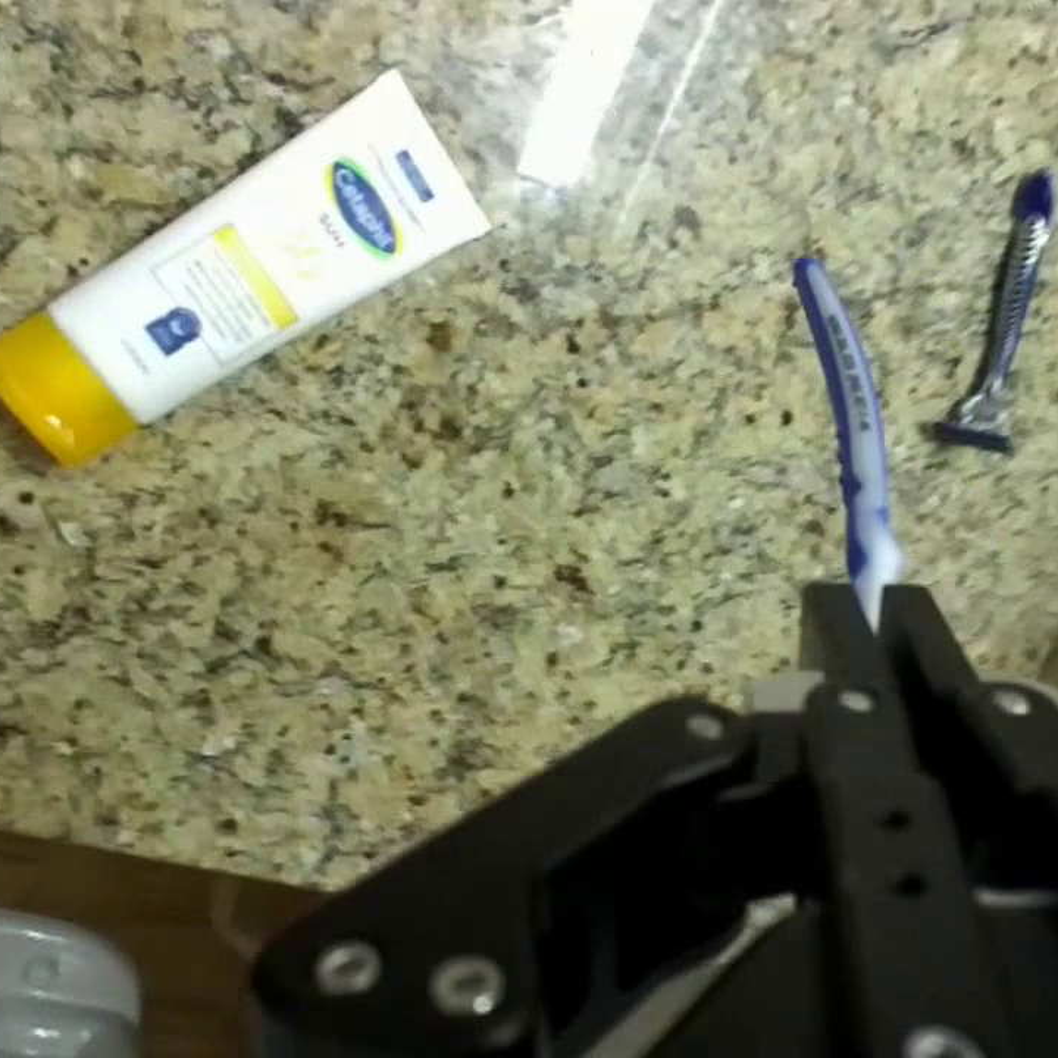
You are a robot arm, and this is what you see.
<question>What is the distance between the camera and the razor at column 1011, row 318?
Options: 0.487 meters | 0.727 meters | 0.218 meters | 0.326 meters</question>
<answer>0.487 meters</answer>
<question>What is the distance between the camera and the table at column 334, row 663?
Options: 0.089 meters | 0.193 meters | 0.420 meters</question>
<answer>0.420 meters</answer>
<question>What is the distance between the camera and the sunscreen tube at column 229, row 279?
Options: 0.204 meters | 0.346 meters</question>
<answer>0.346 meters</answer>
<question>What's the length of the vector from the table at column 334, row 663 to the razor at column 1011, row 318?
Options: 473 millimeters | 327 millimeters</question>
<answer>327 millimeters</answer>
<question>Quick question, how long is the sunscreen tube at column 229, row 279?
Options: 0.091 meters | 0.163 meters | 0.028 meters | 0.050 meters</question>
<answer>0.163 meters</answer>
